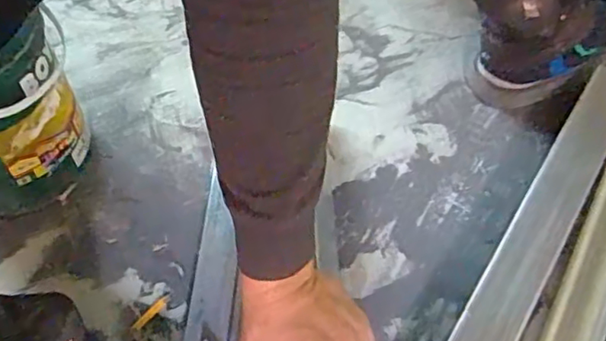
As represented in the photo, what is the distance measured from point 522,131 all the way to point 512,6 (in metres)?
0.148

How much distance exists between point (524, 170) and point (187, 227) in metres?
0.380

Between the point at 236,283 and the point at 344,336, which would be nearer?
the point at 344,336

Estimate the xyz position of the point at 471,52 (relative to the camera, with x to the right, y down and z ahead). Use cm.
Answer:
(21.7, -15.2, 77.4)

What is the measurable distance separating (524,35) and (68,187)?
0.534 meters

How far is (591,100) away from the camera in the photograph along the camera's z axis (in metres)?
0.682

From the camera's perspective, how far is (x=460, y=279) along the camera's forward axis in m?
0.589

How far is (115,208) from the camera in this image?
2.122 feet

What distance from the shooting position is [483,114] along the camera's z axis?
720 mm

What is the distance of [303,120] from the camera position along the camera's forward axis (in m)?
0.375

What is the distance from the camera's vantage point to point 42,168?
60.3 cm

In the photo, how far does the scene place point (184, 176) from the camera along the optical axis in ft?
2.191

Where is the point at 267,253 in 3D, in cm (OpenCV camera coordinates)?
(-2.6, 6.0, 41.6)

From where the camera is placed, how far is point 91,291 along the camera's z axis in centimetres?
58.4

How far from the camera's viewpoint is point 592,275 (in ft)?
1.902

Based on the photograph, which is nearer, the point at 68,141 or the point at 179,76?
the point at 68,141

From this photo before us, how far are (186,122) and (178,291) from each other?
22.2cm

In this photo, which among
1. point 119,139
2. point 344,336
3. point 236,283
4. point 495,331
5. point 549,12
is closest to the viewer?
point 344,336

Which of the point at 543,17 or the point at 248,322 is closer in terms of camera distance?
the point at 248,322

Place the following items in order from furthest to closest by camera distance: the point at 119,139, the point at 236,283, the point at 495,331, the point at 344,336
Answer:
the point at 119,139
the point at 236,283
the point at 495,331
the point at 344,336

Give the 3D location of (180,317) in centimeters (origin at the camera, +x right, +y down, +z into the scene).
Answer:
(-12.4, 14.9, 57.4)

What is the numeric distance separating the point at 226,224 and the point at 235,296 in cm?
7.9

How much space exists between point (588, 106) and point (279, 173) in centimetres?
44.6
